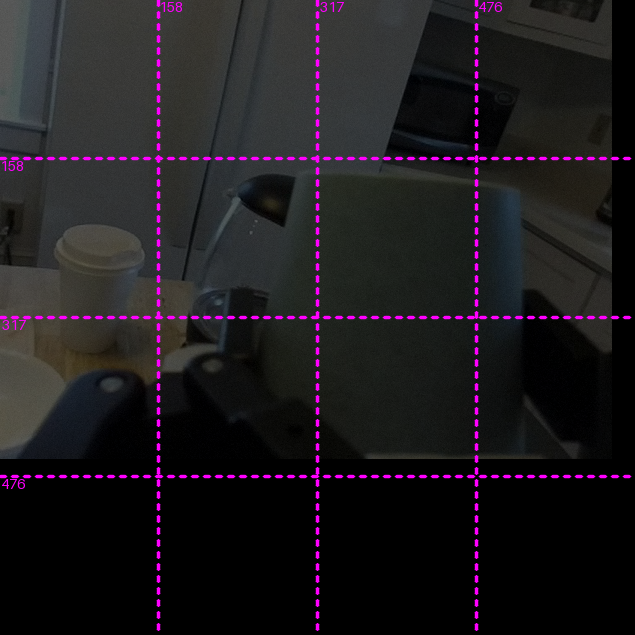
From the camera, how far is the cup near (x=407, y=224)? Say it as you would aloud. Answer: thirteen centimetres
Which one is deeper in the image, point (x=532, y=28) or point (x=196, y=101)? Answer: point (x=532, y=28)
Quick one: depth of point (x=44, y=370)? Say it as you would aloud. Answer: fifty-three centimetres
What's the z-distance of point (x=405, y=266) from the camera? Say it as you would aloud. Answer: thirteen centimetres
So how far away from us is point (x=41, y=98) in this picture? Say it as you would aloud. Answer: two hundred seventeen centimetres
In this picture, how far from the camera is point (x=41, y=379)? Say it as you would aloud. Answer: fifty-two centimetres
